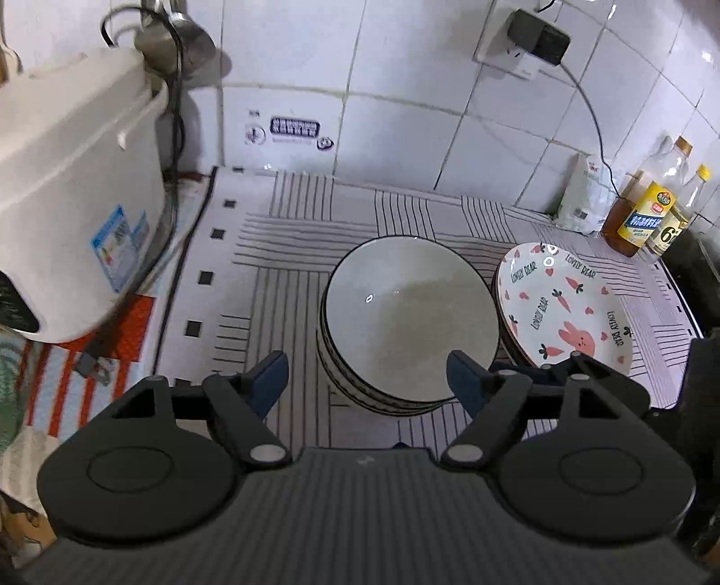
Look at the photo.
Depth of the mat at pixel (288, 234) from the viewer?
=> 36 centimeters.
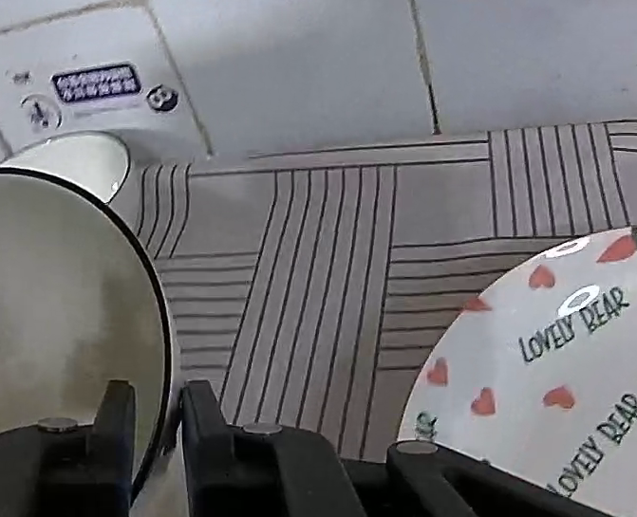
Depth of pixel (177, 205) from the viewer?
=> 43 centimeters.
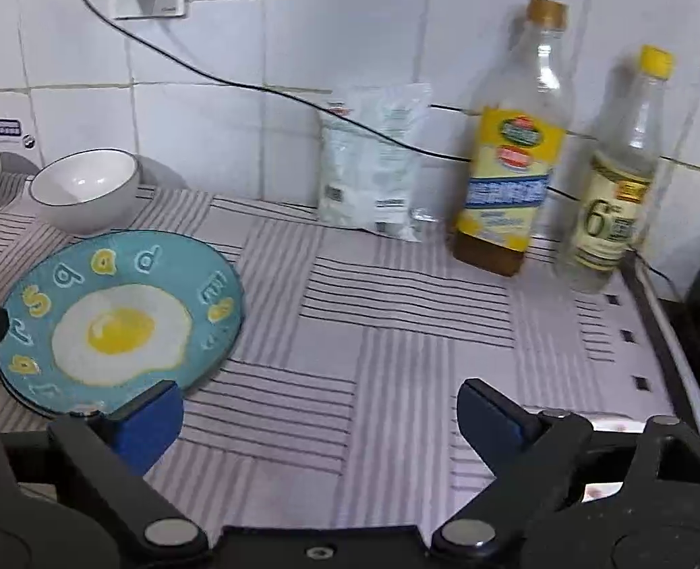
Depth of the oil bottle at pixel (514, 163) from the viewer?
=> 41 centimeters.
